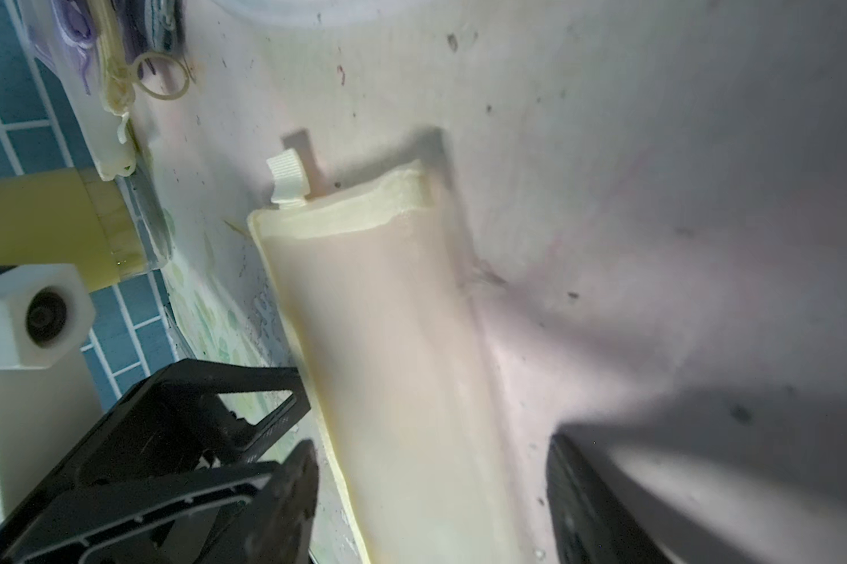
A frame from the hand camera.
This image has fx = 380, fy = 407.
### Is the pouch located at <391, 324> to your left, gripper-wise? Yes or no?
Yes.

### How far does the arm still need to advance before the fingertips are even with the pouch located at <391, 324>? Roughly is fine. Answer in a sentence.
Looking down the gripper's axis, the fingertips are behind the pouch located at <391, 324> by 4 centimetres.

